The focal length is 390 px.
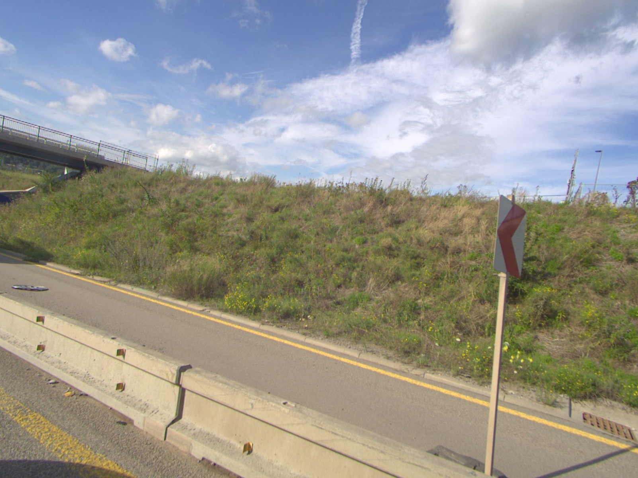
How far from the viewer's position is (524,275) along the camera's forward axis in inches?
116

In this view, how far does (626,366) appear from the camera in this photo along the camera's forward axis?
21.5ft

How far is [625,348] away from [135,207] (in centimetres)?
2054

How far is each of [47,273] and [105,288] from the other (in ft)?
7.78

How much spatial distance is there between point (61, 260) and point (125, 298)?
5494 millimetres

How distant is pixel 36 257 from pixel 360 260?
9.81 m

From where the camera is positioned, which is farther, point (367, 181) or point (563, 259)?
point (367, 181)

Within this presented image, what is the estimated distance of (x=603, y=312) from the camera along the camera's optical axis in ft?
25.8

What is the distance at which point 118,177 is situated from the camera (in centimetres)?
2691

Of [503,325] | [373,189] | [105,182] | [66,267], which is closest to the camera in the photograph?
[503,325]

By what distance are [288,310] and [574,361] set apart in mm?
5016

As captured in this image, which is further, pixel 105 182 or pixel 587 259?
pixel 105 182

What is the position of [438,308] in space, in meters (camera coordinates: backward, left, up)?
(-8.55, -2.65, -1.48)

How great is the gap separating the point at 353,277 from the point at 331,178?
9.33 m

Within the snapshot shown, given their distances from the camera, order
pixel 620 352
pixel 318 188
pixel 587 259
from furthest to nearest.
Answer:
pixel 318 188
pixel 587 259
pixel 620 352

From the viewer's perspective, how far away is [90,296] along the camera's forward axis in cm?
787

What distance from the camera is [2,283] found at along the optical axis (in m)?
8.07

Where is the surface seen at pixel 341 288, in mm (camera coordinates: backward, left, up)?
(-10500, -623, -1289)

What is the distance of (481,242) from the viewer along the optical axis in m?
10.7

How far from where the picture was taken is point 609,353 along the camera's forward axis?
679cm

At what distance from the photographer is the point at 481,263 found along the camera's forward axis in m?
10.3

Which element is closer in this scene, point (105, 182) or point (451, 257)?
point (451, 257)

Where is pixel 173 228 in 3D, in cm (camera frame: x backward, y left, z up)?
(-1636, 595, 42)
